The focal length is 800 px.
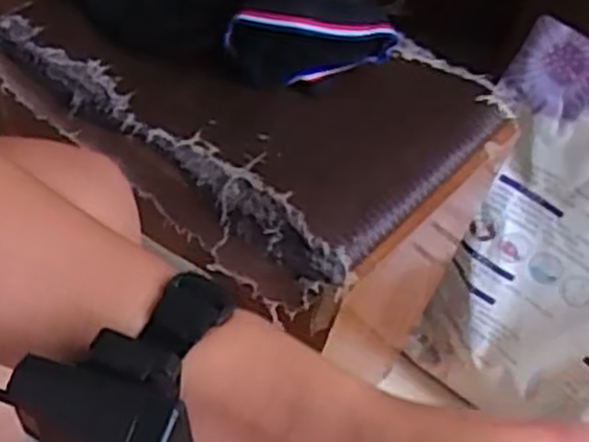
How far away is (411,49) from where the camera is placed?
0.697 meters

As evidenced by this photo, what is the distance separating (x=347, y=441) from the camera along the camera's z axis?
289mm

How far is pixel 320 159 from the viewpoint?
22.58 inches

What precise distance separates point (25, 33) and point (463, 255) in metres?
0.522

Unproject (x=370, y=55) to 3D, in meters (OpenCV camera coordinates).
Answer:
(0.058, -0.129, 0.631)

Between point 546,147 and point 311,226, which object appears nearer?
point 311,226

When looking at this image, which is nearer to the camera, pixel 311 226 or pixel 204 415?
pixel 204 415

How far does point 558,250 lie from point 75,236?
64.6 centimetres

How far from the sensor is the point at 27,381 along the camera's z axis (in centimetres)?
29.3

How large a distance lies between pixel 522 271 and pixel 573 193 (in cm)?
9.9

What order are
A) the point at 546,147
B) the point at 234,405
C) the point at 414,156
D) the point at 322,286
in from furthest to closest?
the point at 546,147 > the point at 414,156 > the point at 322,286 > the point at 234,405

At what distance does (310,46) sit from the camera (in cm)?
58.9

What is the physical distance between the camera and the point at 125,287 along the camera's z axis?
1.027ft

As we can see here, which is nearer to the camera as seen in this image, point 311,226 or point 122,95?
point 311,226

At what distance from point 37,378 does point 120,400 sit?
1.54 inches

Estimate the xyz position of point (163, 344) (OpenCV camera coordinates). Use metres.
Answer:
(-0.049, 0.046, 0.296)

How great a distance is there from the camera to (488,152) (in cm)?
65.7

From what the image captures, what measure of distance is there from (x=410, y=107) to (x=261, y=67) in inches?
4.77

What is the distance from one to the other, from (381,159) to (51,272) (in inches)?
12.60

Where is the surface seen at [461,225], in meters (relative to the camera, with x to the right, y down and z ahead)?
(0.175, 0.004, 0.882)

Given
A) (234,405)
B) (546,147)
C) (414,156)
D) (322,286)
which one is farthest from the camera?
(546,147)

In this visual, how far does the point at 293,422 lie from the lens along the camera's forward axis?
29.8 cm

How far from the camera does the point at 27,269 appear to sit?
312 millimetres
